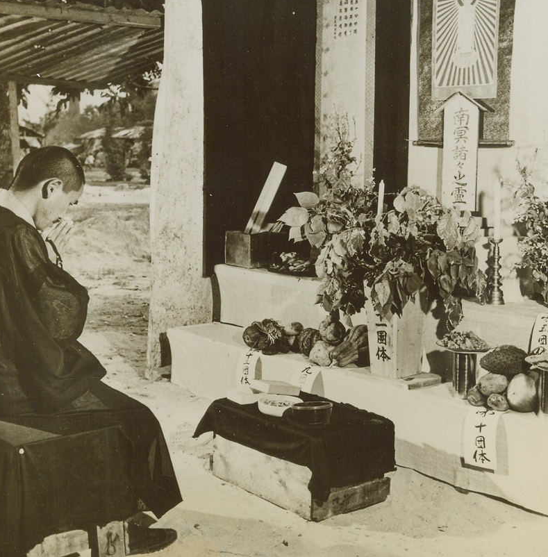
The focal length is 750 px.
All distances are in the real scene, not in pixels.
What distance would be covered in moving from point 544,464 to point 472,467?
35cm

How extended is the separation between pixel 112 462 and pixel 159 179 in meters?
2.37

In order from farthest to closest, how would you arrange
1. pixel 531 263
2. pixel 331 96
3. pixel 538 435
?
pixel 331 96
pixel 531 263
pixel 538 435

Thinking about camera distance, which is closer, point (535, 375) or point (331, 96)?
point (535, 375)

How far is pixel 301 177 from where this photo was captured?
17.7ft

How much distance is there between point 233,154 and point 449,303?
2.09 meters

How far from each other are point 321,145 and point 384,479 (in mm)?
2525

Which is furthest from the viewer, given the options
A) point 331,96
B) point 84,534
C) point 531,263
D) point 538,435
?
point 331,96

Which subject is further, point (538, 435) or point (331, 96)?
point (331, 96)

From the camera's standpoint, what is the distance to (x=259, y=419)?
3.35 metres

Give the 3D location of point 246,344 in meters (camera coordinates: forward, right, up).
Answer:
(4.55, -0.17, -0.40)

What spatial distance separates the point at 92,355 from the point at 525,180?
241 centimetres

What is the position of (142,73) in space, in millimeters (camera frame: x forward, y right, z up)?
(4267, -744, 1160)

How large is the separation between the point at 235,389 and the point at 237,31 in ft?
8.56

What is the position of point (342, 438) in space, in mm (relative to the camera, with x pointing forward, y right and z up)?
(3174, 289, -672)

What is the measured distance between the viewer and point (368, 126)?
4.87 meters

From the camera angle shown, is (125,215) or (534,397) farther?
(125,215)

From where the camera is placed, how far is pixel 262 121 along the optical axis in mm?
5309

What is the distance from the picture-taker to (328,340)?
4148mm

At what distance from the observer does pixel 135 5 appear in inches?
156

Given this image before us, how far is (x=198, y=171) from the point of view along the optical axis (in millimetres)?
4936

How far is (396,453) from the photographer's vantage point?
3.75 m

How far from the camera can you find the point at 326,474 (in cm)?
317
